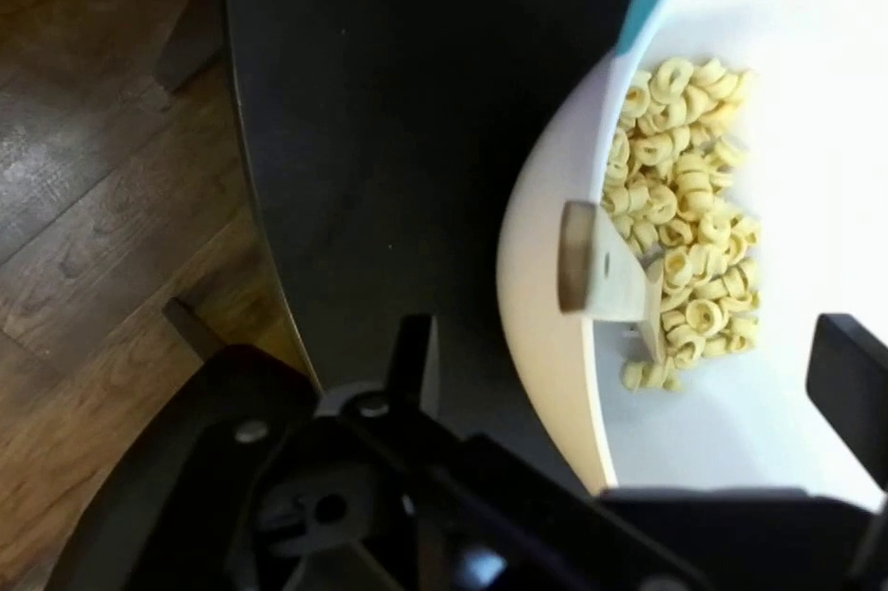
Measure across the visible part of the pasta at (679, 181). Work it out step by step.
Actual size ≈ 17.1 cm
Opposite edges: (678, 58), (682, 369)
Apparent size = √((682 − 678)² + (369 − 58)²) = 311 px
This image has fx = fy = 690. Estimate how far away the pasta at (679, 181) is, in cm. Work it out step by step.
Distance from the camera = focal length × actual size ÷ apparent size = 690 × 17.1 ÷ 311 = 37.9 cm
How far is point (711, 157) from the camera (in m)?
0.390
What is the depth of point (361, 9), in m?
0.321
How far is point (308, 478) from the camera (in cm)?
10.2
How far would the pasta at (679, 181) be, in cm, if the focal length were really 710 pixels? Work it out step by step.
Distance from the camera = focal length × actual size ÷ apparent size = 710 × 17.1 ÷ 311 = 39.0 cm
